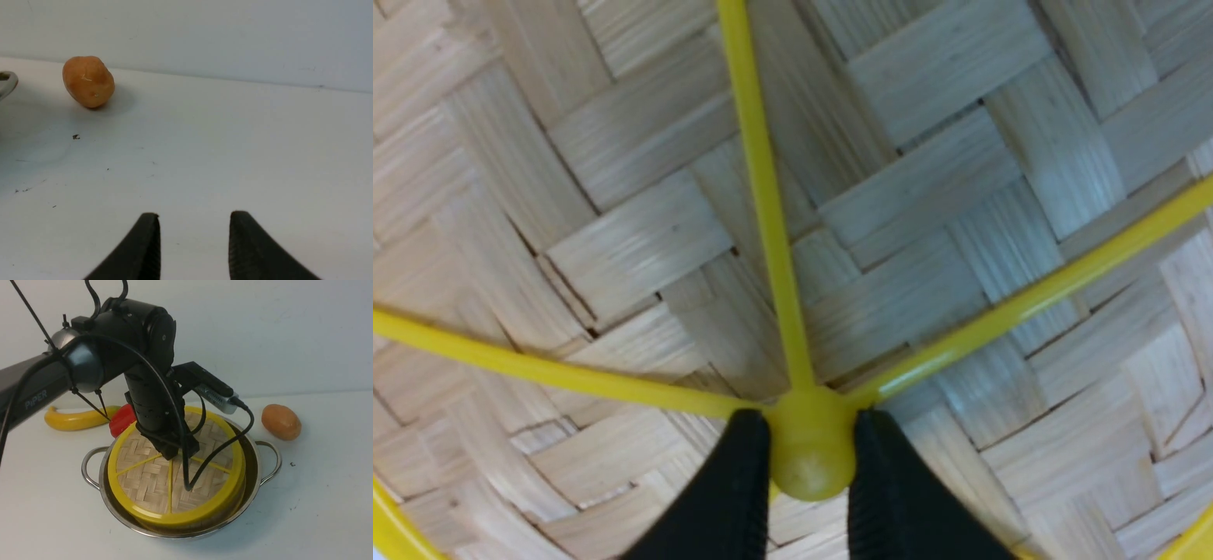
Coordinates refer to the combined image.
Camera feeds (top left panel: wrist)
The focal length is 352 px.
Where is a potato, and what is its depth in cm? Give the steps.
Pixel: (89, 81)
Endpoints: (71, 58), (105, 103)
Span in pixels = √((105 - 71)² + (103 - 58)²) = 56 px
Actual span ≈ 7.4 cm
Distance = focal length · actual span / span in pixels = 352 · 7.4 / 56 = 46.5 cm
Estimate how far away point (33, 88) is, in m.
0.511
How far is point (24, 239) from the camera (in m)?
0.294
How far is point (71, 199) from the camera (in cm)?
33.5
